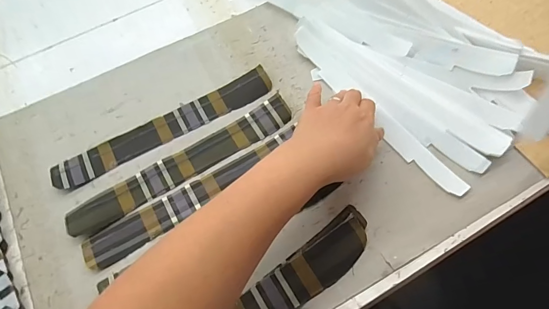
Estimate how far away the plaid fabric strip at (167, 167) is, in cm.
37.7
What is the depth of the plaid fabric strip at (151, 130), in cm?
40.0
